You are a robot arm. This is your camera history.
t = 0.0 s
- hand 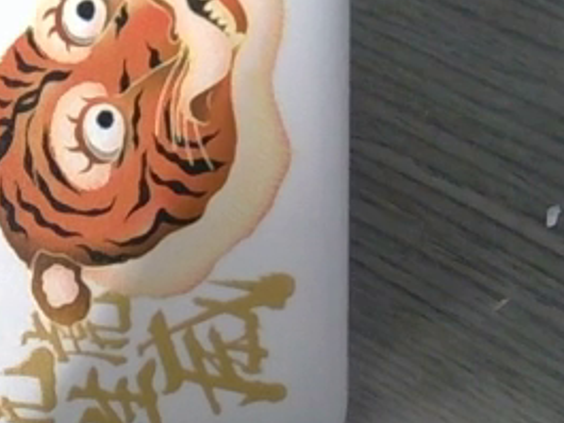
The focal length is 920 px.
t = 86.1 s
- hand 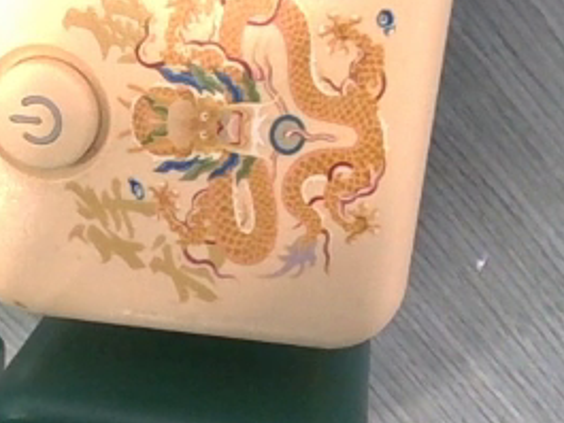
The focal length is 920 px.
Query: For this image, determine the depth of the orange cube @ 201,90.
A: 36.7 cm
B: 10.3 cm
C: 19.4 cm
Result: B
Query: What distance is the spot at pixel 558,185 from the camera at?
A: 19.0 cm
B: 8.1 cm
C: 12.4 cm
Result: A
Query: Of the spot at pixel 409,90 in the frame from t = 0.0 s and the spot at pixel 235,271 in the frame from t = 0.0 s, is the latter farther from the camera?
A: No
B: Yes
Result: A
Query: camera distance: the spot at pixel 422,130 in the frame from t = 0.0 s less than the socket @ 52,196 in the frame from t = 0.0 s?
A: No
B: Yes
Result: A
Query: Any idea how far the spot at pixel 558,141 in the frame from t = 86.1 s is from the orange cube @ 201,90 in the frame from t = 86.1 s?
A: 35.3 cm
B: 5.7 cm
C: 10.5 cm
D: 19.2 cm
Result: C
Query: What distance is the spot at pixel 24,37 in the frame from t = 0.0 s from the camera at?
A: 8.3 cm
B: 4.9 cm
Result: A
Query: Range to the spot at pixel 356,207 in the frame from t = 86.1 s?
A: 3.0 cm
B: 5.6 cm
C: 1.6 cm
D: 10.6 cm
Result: D
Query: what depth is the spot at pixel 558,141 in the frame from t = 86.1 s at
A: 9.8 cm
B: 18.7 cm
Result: B
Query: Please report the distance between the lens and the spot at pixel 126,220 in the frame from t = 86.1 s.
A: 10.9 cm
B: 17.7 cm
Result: A
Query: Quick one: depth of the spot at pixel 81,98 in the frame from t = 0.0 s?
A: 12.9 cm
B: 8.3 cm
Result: B
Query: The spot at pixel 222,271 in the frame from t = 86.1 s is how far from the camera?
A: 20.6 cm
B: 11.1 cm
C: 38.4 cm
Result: B
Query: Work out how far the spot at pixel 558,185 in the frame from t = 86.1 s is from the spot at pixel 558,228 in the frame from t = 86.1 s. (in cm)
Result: 0.9 cm
